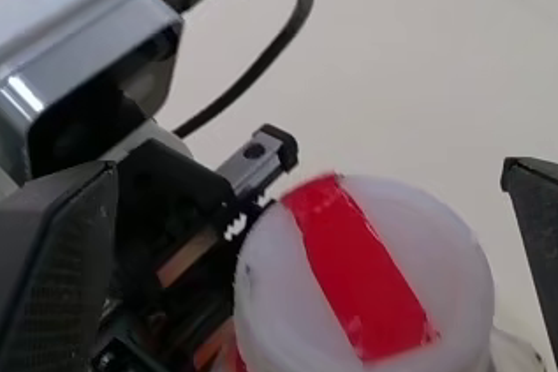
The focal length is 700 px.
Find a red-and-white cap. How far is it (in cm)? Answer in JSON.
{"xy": [365, 304], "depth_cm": 10.0}
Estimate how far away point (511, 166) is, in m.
0.108
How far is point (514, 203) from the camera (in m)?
0.105
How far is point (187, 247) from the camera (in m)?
0.160
